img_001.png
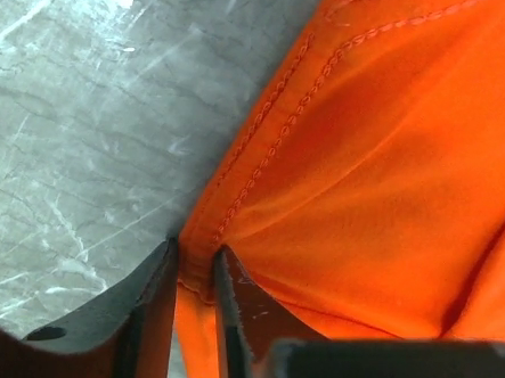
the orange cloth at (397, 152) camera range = 0.126 metres
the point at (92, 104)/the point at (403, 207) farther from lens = the point at (403, 207)
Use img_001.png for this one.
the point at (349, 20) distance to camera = 0.103 metres
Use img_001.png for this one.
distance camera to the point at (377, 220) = 0.141 metres
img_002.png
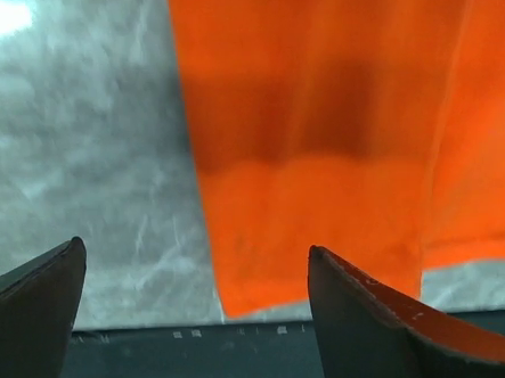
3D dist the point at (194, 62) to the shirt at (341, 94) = 0.060 metres
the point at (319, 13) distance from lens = 0.162 metres
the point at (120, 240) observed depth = 0.206 metres
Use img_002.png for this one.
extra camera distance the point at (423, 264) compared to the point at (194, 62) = 0.082 metres
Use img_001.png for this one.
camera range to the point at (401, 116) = 0.118 metres
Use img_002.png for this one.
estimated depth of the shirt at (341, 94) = 0.183 metres
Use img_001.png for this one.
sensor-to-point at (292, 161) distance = 0.126 metres
